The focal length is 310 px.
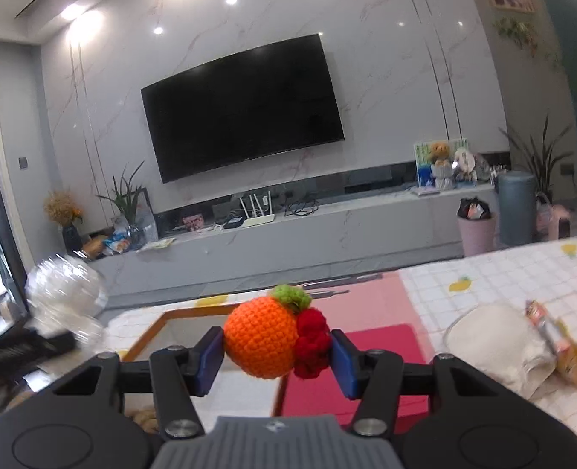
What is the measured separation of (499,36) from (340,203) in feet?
5.53

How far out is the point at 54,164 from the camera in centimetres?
211.2

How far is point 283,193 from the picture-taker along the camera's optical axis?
2.00 meters

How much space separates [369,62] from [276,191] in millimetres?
1016

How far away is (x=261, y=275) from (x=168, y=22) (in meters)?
1.84

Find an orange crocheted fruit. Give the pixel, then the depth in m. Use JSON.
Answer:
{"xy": [262, 342], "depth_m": 0.118}

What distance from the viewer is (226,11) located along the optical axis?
1692 mm

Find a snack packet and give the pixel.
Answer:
[551,339]

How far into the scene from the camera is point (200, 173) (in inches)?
79.38

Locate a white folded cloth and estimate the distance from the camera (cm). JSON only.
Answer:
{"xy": [496, 344], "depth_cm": 28.2}

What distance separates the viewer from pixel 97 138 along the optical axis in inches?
79.21

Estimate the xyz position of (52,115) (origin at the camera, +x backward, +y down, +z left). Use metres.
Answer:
(-2.000, -1.045, 1.937)

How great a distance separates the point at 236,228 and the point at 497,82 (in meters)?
1.98

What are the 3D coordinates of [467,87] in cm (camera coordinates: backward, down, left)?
(-165.9, -95.5, -113.8)

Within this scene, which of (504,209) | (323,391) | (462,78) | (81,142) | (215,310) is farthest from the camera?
(81,142)

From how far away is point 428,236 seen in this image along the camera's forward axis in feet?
5.59

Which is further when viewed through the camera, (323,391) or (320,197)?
(320,197)

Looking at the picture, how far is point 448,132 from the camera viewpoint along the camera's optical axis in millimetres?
1764

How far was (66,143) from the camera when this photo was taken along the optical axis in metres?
2.05

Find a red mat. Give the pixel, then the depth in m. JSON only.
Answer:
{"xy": [393, 339], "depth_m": 0.264}

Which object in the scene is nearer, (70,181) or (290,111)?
(290,111)
